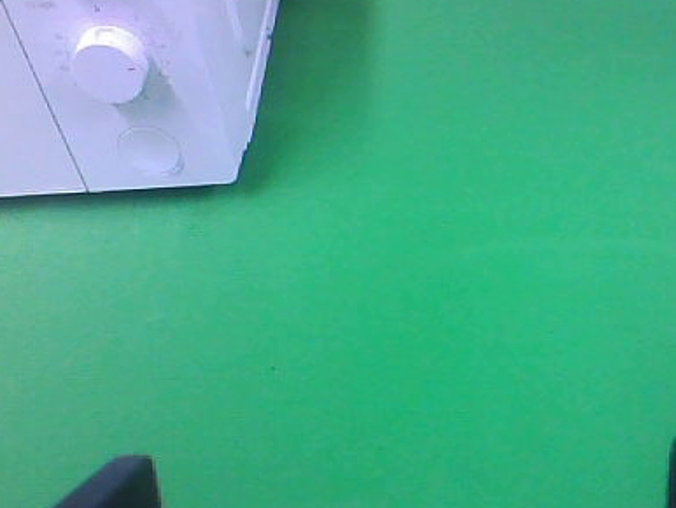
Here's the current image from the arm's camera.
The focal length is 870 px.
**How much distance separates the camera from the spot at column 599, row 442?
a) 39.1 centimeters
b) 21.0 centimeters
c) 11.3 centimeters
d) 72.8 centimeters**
a

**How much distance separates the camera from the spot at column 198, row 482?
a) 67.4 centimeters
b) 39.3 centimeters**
b

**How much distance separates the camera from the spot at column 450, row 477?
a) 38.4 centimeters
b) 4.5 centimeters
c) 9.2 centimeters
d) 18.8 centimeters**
a

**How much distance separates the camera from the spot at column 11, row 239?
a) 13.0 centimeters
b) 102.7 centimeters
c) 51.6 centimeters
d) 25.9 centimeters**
c

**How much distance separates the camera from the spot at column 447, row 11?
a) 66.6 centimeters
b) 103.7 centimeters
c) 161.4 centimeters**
a

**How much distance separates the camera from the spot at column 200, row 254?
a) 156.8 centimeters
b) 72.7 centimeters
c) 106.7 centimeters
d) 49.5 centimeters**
d

